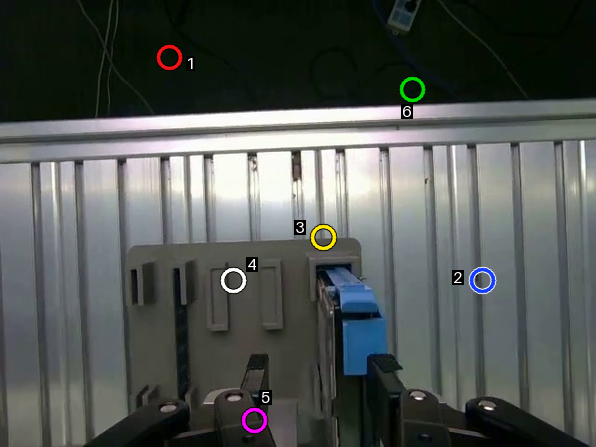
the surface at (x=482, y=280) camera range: 32.8 centimetres
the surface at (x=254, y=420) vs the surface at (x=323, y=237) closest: the surface at (x=254, y=420)
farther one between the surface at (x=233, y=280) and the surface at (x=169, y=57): the surface at (x=169, y=57)
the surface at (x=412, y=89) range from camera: 112.1 centimetres
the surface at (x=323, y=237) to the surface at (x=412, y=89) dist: 95.9 centimetres
